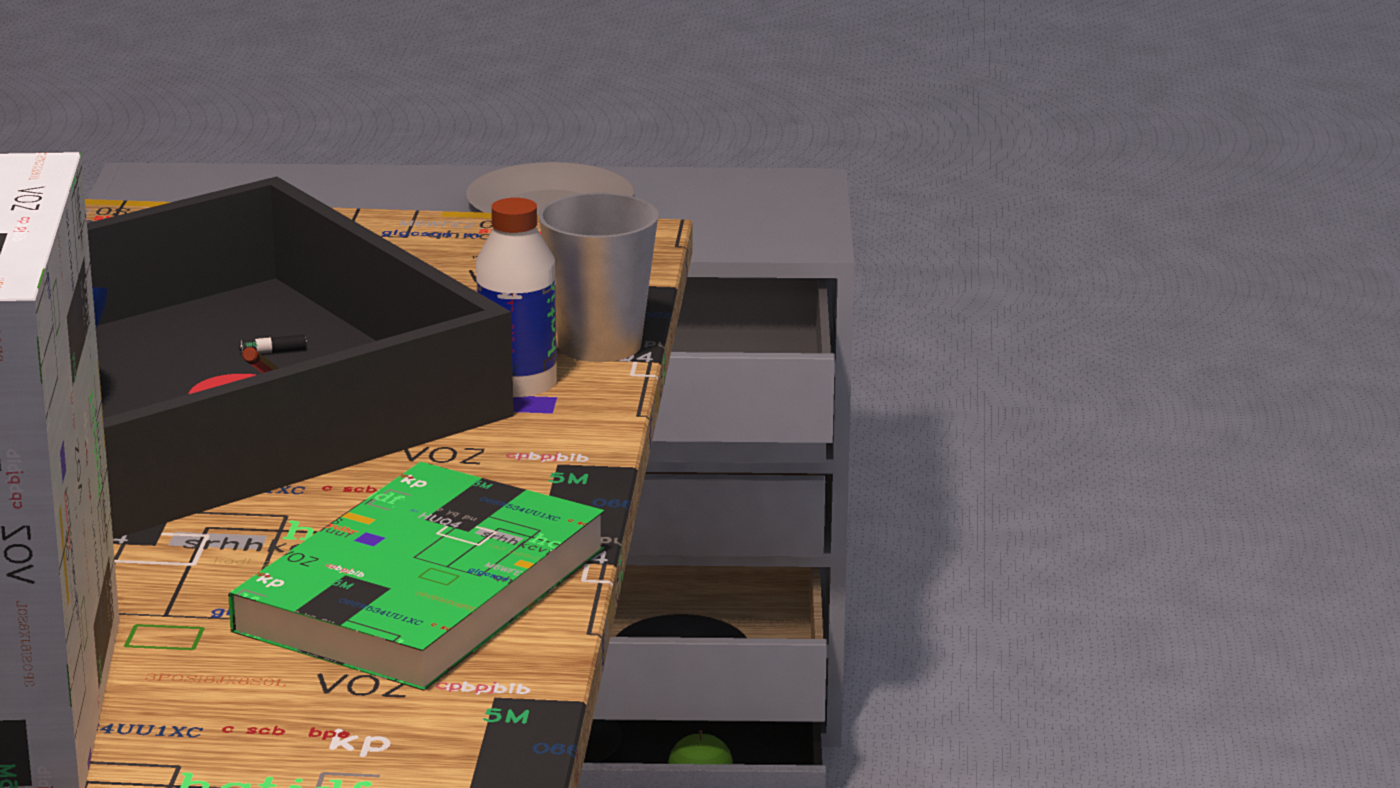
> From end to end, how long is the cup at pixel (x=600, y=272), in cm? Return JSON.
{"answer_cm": 12}
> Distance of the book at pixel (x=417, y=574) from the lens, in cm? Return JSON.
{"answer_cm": 185}
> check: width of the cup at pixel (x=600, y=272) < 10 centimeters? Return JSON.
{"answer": true}
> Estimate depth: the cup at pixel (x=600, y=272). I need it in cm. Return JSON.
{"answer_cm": 215}
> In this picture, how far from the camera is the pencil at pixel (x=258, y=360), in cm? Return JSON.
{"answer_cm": 203}
